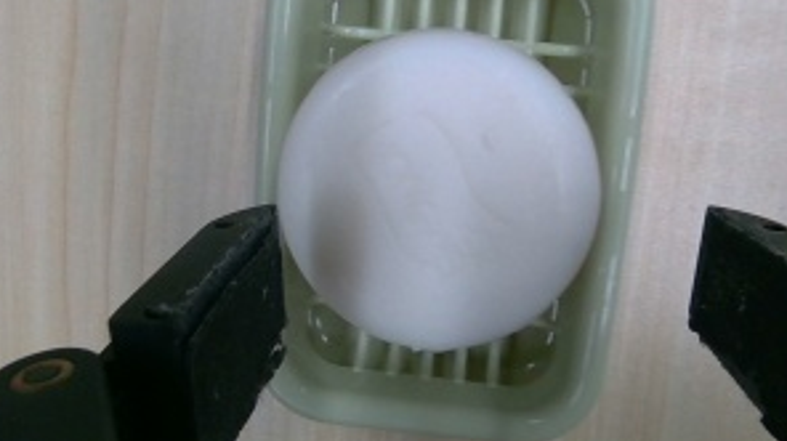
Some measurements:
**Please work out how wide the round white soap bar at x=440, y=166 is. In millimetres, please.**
The round white soap bar at x=440, y=166: about 62 millimetres.

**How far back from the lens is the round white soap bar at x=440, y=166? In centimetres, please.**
I'd say 10.9 centimetres.

